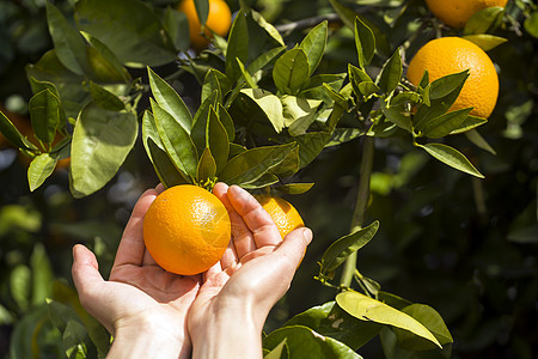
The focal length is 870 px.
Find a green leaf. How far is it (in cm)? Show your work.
Location: (381, 314)
Opposite edges: (336, 296), (440, 345)
Span in the image = sqrt((440 - 336)^2 + (345 - 296)^2) = 115 px
True span: about 8.9 cm
Depth = focal length * true span / span in the image = 870 * 8.9 / 115 = 67.3 cm
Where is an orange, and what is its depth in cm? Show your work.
Location: (457, 62)
Opposite edges: (422, 47), (496, 97)
Span in the image = sqrt((496 - 422)^2 + (97 - 47)^2) = 89 px
True span: about 7.6 cm
Depth = focal length * true span / span in the image = 870 * 7.6 / 89 = 74.3 cm
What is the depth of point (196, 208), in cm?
65.9
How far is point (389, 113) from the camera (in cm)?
69.4
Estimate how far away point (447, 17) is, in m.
0.800
